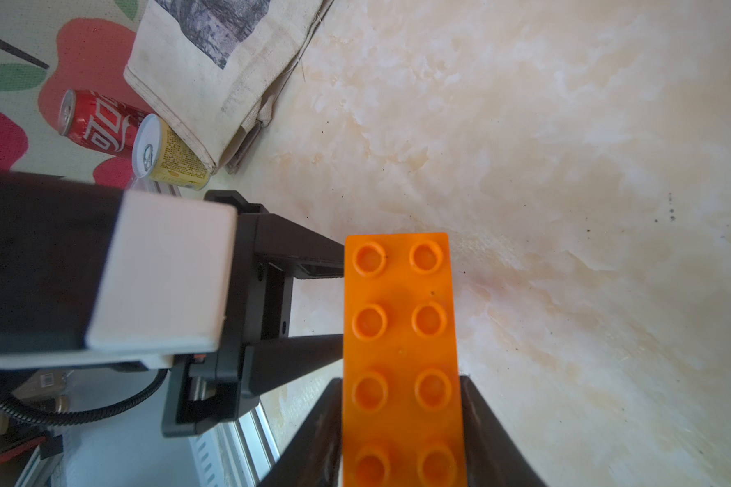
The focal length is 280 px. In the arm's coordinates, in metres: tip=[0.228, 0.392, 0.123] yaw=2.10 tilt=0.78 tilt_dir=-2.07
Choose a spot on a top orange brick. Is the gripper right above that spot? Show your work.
Top orange brick: pixel (401, 341)
Where the gripper would land: (397, 394)
Gap right in the picture ≈ 0.010 m
Gap up in the picture ≈ 0.019 m
Picture right, in the arm's axes = (cos(yaw), sin(yaw)) = (cos(2.10), sin(2.10)) = (-0.505, 0.863)
Picture up, in the arm's axes = (-sin(yaw), cos(yaw)) = (-0.863, -0.505)
Move = gap right · picture right + gap up · picture up = 0.010 · (-0.505, 0.863) + 0.019 · (-0.863, -0.505) = (-0.021, -0.001) m
Goal = tip + move = (0.228, 0.392) + (-0.021, -0.001) = (0.207, 0.391) m
Distance to move = √((-0.021)² + (-0.001)²) = 0.021 m
Lined up (within 0.02 m)? 0.021 ≥ 0.02, so no
